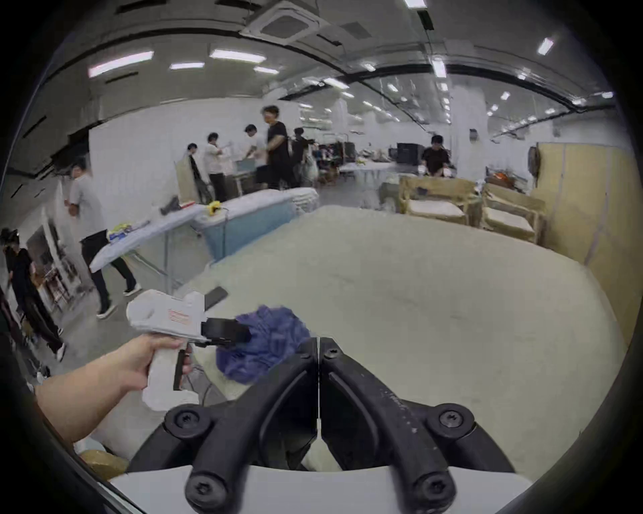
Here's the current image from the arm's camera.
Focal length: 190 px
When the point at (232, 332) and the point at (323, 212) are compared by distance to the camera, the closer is the point at (232, 332).
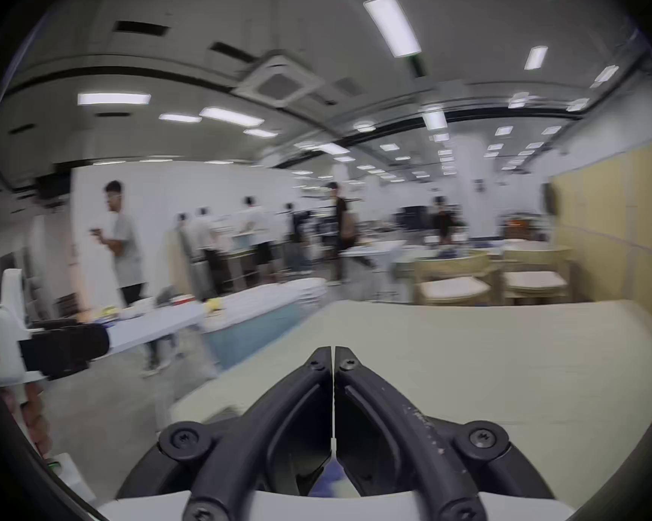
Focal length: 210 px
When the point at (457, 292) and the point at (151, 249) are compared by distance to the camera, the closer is the point at (457, 292).
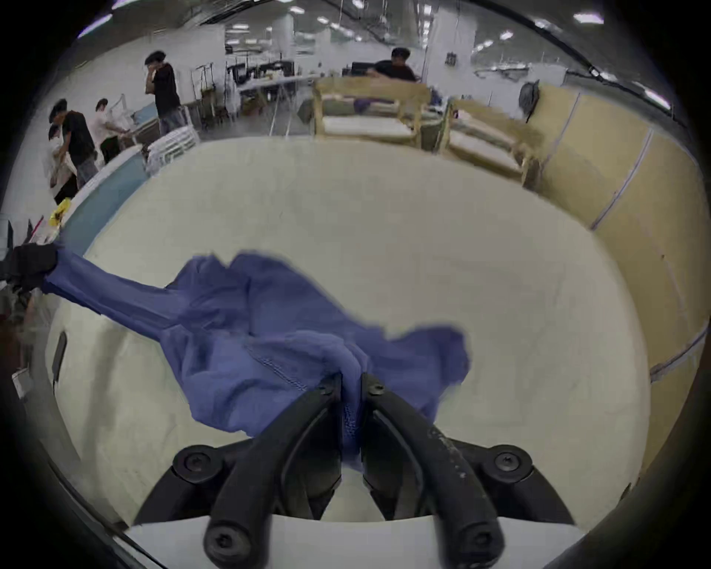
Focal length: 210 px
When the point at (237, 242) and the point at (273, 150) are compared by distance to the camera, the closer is the point at (237, 242).
